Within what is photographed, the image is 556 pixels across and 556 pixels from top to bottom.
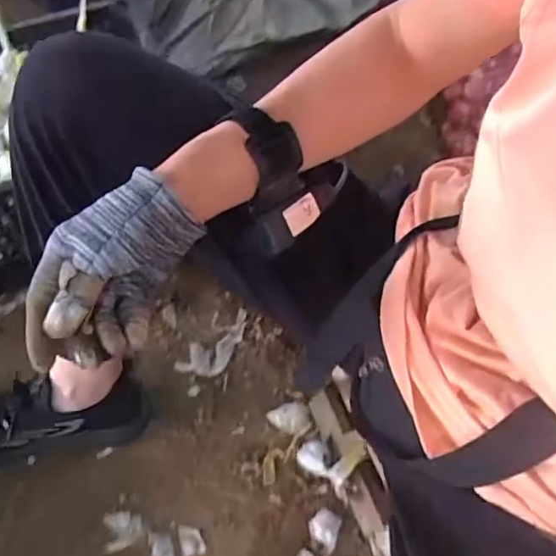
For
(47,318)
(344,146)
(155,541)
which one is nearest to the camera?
(47,318)

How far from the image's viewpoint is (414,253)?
0.465 meters

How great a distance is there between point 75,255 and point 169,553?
0.468 meters

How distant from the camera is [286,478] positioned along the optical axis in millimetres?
716

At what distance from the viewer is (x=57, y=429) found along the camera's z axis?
0.671 meters

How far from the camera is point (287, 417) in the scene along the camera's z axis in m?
0.748

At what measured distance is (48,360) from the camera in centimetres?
36.9

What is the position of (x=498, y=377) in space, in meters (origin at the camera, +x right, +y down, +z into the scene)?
(0.145, 0.066, 0.400)

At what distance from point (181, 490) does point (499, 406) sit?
17.87 inches

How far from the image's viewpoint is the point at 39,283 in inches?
14.20

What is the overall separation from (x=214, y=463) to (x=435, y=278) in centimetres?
41.9

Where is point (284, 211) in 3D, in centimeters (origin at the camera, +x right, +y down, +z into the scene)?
(0.3, -4.9, 41.9)

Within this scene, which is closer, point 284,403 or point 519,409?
point 519,409

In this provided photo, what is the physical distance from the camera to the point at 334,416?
733mm

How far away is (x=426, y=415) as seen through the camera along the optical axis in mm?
434

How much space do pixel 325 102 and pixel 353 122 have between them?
1.11 inches

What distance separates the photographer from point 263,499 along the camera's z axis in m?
0.704

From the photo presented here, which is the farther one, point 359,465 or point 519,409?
point 359,465

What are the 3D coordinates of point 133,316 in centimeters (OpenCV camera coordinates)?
(-9.9, 2.6, 38.4)

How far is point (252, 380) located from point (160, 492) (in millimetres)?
182

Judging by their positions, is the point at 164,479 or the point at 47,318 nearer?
the point at 47,318

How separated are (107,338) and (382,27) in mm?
293

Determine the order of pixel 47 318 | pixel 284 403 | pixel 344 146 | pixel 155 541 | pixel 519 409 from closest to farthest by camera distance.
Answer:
pixel 47 318 < pixel 519 409 < pixel 344 146 < pixel 155 541 < pixel 284 403
